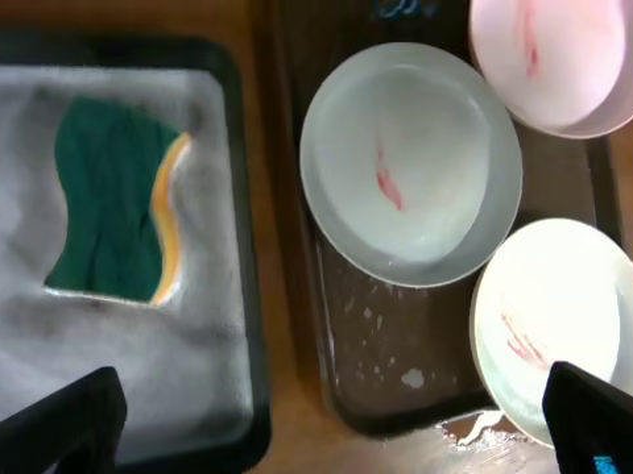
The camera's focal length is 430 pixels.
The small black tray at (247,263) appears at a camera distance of 30.2 cm.
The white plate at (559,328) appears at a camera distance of 36.3 cm.
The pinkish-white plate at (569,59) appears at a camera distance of 38.8 cm.
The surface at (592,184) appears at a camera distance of 38.9 cm.
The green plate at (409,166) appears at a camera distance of 33.9 cm.
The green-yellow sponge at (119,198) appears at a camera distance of 26.2 cm.
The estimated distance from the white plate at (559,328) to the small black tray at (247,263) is 27.6 cm.
